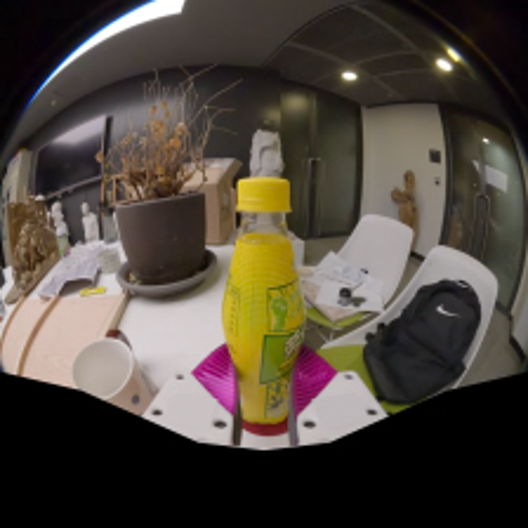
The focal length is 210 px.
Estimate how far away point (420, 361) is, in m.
0.404
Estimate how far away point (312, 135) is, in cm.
270.6
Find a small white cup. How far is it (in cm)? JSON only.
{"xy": [107, 368], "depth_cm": 16.0}
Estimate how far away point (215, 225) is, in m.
0.691
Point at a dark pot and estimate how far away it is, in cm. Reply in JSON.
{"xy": [163, 241], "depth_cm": 37.5}
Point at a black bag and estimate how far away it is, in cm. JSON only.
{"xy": [423, 350], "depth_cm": 42.5}
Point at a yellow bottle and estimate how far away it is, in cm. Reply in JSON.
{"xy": [262, 309], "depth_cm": 10.3}
